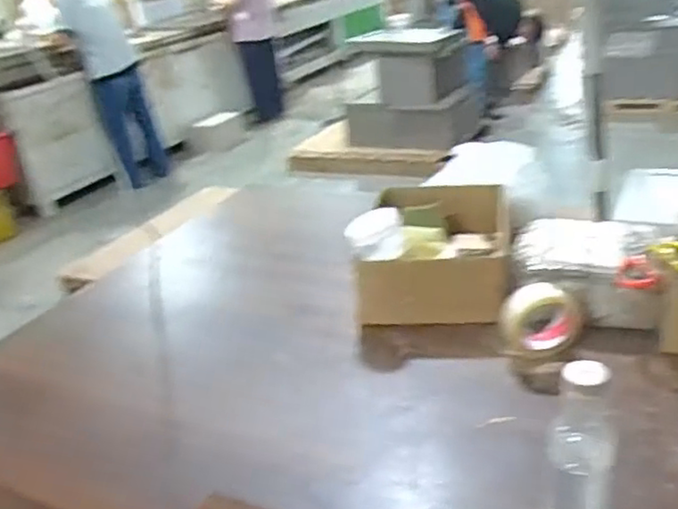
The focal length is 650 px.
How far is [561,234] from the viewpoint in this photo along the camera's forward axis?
1142mm

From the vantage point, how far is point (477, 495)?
74.8cm

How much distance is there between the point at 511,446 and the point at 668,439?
0.626 feet

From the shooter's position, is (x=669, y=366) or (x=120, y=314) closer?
(x=669, y=366)

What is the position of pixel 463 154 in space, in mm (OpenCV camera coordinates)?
(262, -208, 1353)

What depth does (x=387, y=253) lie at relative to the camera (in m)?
1.03

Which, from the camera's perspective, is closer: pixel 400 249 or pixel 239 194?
pixel 400 249

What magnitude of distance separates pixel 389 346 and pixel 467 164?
52.0 cm

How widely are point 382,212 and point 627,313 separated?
0.41 metres

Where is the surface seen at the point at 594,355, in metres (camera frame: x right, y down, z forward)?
(0.371, 0.146, 0.913)

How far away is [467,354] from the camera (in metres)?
0.98

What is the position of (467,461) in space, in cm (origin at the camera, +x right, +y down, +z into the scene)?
(16.0, 25.7, 79.2)

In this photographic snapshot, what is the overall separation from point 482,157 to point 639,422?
700 millimetres

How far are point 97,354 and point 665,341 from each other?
34.77 inches

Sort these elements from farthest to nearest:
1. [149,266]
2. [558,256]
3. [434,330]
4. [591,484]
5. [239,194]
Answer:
[239,194] > [149,266] > [558,256] > [434,330] > [591,484]

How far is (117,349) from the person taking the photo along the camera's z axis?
3.577 feet

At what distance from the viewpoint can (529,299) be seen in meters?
0.93

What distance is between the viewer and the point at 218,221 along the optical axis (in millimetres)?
1713

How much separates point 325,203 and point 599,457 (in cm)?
139.4

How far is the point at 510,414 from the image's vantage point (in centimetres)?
86.0

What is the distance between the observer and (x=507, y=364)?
0.95 metres

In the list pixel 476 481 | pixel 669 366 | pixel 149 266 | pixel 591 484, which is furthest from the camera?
pixel 149 266

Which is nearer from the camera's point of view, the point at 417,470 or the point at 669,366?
the point at 417,470
